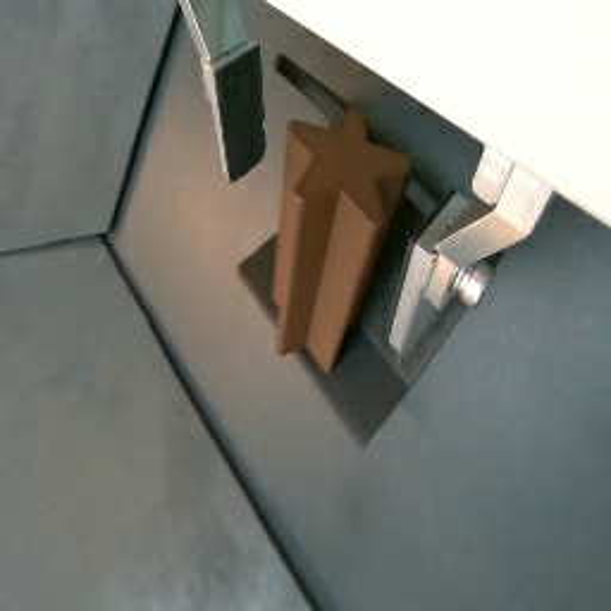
Prompt: Compute the depth of point x=103, y=201 in camera coordinates. Measure in cm. Roughly is fine.
Response: Roughly 37 centimeters.

Prompt: I need to know: is point x=292, y=588 nearer the camera than point x=605, y=402 is?
Response: No.

Prompt: Note to self: check how much farther point x=371, y=287 is from the camera than the small brown wooden star-shaped prism @ x=328, y=235. Measure in cm. Roughly is fine.
Response: Roughly 7 centimeters.

